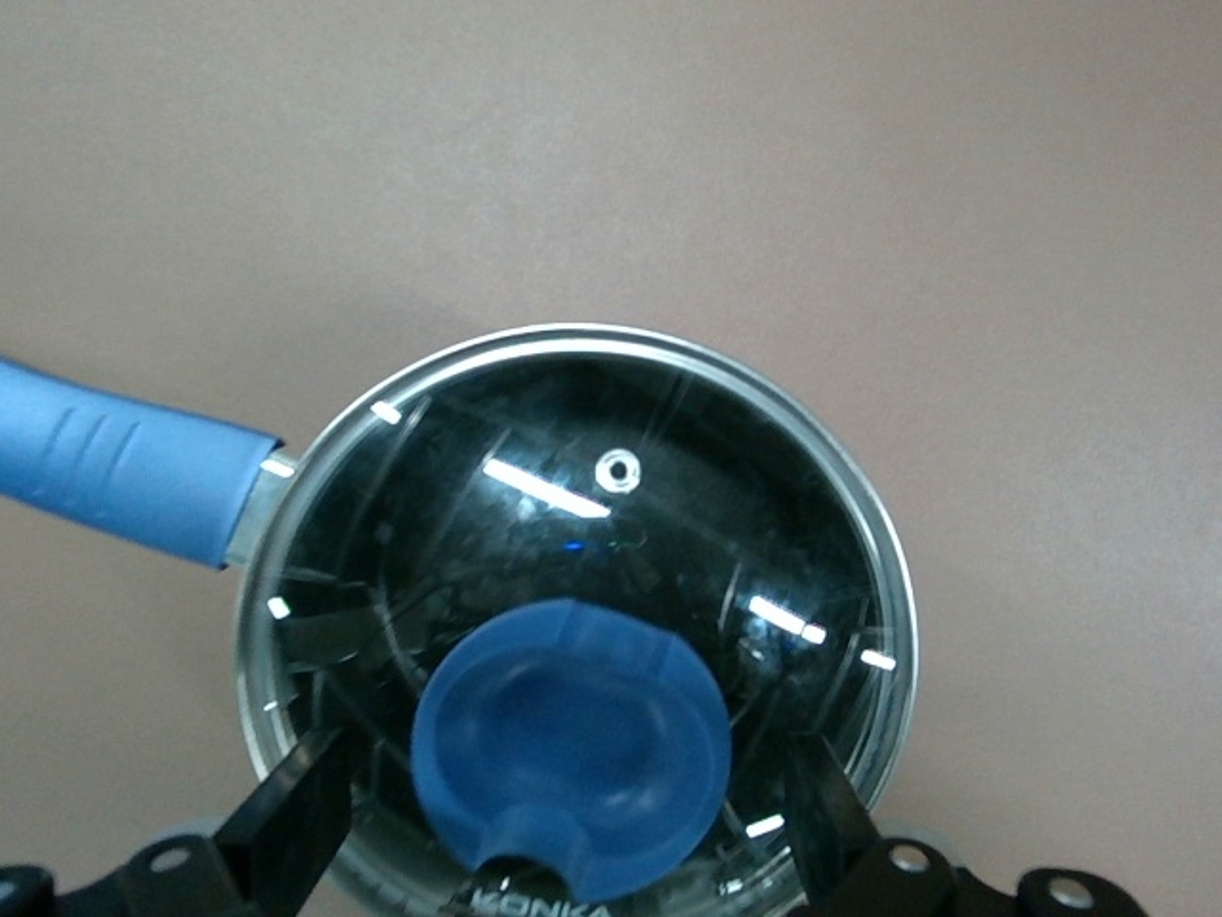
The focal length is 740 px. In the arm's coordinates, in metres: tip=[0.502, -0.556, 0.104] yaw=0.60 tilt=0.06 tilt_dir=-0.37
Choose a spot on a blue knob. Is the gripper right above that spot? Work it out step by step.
Blue knob: at (573, 746)
Where the gripper would land: (570, 746)
Error right in the picture ≈ 0.001 m
Error up in the picture ≈ 0.008 m
Picture right, in the arm's axes = (cos(yaw), sin(yaw)) = (cos(0.60), sin(0.60)) = (0.825, 0.565)
Picture up, in the arm's axes = (-sin(yaw), cos(yaw)) = (-0.565, 0.825)
Move = error right * picture right + error up * picture up = 0.001 * (0.825, 0.565) + 0.008 * (-0.565, 0.825) = (-0.004, 0.007) m
New position = tip + move = (0.502, -0.556) + (-0.004, 0.007) = (0.498, -0.549) m
Length of the move = sqrt((-0.004)^2 + 0.007^2) = 0.008 m
Lined up (within 0.02 m)? 0.008 < 0.02, so yes
